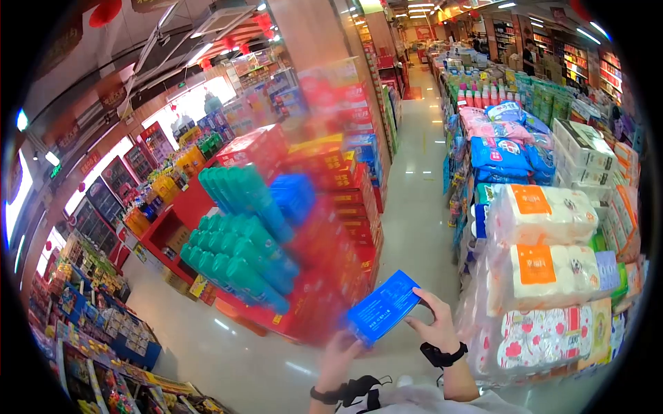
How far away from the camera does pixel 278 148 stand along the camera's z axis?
1112 mm

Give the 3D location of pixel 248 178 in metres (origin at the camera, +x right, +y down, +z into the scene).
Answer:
(-0.226, -0.079, 0.546)

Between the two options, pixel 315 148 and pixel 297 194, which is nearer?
pixel 297 194

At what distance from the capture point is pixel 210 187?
688 mm

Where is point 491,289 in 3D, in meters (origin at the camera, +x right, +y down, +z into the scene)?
(0.510, 0.263, 0.494)

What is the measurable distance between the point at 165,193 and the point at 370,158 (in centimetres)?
207.2

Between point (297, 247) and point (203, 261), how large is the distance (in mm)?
315

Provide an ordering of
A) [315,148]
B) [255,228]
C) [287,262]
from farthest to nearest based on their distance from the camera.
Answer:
1. [315,148]
2. [287,262]
3. [255,228]

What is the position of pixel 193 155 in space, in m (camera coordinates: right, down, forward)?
(-1.589, -0.598, 2.013)

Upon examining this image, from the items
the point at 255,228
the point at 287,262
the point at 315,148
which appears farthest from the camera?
the point at 315,148

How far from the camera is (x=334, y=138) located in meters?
1.148

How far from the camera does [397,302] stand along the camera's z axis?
1.068ft

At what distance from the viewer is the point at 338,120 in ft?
5.247

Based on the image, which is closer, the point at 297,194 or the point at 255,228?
the point at 255,228

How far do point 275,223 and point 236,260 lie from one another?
182mm

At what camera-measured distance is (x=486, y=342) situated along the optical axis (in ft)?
1.401

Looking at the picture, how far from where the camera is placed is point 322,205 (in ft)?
2.650

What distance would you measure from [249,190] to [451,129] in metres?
1.814

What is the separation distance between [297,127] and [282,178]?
3.350 feet

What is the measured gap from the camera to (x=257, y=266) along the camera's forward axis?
0.539 m

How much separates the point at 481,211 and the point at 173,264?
2.880m

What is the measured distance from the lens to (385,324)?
30.6 centimetres
